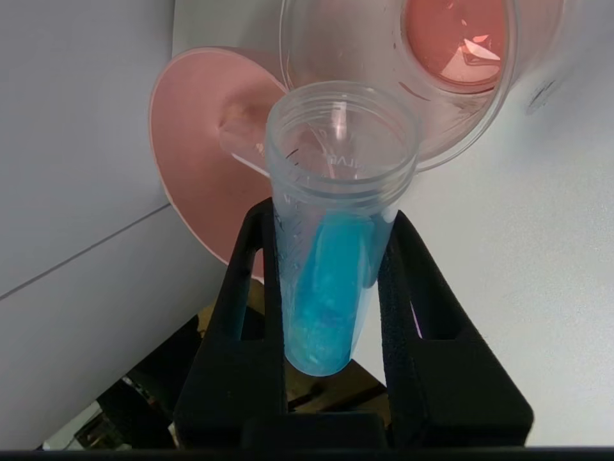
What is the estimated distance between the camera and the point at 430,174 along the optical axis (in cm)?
26.1

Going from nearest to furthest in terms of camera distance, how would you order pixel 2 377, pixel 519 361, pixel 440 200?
1. pixel 440 200
2. pixel 519 361
3. pixel 2 377

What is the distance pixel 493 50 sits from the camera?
205 millimetres

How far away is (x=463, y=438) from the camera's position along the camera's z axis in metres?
0.07

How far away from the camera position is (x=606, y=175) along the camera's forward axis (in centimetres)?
20.7

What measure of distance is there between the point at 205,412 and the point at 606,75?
0.22 meters

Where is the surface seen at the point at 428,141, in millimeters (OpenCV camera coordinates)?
(73, -53, 249)

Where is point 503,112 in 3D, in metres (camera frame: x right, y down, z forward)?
(0.103, -0.062, 0.220)

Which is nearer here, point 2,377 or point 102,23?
point 102,23

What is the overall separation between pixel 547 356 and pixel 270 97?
254 mm

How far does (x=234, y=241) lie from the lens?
0.30 meters

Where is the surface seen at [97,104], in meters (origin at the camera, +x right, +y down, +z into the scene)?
(-0.159, -0.096, 0.305)

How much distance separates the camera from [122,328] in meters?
0.57

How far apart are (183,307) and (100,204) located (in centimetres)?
37.9

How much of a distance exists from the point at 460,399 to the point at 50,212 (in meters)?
0.36

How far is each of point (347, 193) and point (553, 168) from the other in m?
0.18

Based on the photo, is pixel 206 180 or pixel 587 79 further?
pixel 206 180

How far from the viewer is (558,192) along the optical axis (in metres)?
0.22

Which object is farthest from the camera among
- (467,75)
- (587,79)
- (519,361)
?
(519,361)

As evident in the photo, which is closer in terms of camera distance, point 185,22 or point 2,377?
point 185,22

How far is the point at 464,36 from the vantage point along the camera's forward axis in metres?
0.21

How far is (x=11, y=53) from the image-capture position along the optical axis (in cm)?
23.3

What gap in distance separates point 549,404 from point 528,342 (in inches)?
2.13
